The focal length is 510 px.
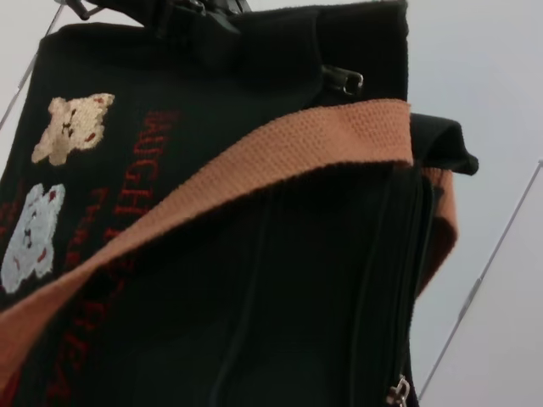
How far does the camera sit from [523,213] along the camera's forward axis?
51.4 cm

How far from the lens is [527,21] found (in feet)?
1.970

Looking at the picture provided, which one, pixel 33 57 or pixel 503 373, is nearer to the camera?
pixel 503 373

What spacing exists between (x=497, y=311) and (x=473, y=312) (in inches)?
0.92

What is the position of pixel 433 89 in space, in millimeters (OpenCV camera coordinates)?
(200, -147, 660)

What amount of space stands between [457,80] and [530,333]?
0.320 metres

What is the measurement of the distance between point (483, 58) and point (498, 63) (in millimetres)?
24

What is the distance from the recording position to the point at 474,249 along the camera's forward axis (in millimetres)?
534

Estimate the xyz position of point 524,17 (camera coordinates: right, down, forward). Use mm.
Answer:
(289, -219, 606)

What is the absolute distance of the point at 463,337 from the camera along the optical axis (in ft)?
1.665

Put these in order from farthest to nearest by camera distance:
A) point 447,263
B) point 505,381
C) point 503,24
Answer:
point 503,24
point 447,263
point 505,381

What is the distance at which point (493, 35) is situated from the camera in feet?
2.060

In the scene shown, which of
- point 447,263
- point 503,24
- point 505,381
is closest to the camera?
point 505,381

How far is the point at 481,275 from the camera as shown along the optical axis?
0.518m

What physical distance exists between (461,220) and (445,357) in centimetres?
14.5

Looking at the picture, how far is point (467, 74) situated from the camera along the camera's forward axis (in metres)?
0.632

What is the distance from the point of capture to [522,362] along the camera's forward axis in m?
0.461

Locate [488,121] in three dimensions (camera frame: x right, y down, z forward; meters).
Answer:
(0.238, -0.094, 0.584)

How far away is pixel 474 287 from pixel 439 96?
0.254m

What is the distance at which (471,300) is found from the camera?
0.516 meters

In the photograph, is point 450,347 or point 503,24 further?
point 503,24

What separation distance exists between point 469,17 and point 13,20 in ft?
1.816
